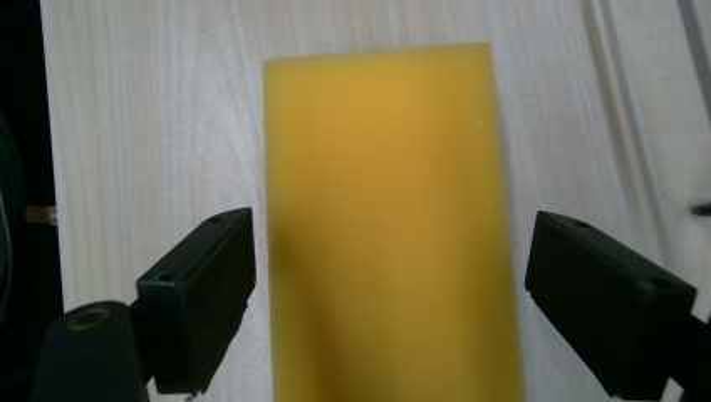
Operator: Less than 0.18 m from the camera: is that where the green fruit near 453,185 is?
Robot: There isn't a green fruit in this view.
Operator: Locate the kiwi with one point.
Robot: I don't see any kiwi in this image.
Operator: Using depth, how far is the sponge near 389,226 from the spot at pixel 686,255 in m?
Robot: roughly 0.118 m
